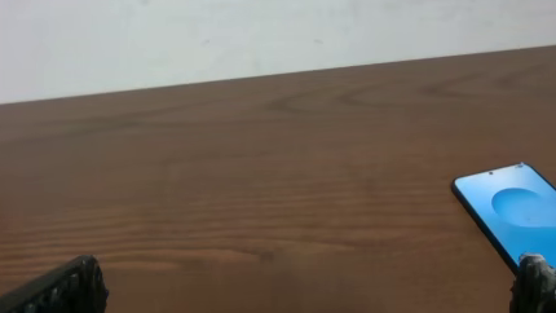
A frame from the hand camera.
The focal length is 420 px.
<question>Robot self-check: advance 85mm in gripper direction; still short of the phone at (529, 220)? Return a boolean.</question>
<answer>True</answer>
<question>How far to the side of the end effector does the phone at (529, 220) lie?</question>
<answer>It comes to 161mm to the right.</answer>
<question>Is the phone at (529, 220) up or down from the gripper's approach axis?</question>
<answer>Shift down.</answer>
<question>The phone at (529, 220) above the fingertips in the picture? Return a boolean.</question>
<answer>True.</answer>
